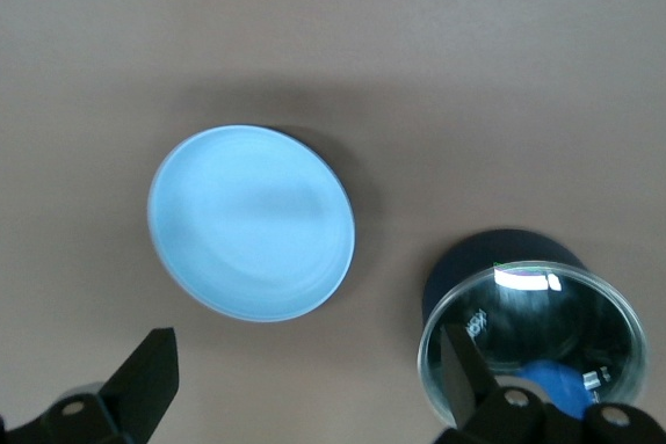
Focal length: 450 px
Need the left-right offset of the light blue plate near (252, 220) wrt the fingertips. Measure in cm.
left: 7.2
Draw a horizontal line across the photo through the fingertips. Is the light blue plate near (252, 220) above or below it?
above
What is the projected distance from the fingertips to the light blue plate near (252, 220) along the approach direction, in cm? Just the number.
28.0
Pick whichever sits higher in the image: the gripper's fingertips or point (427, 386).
the gripper's fingertips
